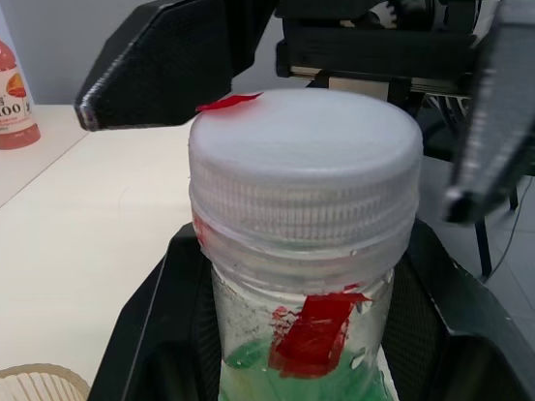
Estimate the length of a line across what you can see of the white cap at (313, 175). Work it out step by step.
Actual size ≈ 3.6 cm
Edge pixels: (190, 151), (418, 196)
Apparent size = √((418 − 190)² + (196 − 151)²) = 232 px
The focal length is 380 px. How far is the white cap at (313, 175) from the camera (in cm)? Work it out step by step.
Distance = focal length × actual size ÷ apparent size = 380 × 3.6 ÷ 232 = 5.9 cm
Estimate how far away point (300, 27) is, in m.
0.111
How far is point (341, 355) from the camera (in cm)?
6.2
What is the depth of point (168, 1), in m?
0.080
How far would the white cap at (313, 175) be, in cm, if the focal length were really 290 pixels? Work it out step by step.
Distance = focal length × actual size ÷ apparent size = 290 × 3.6 ÷ 232 = 4.5 cm
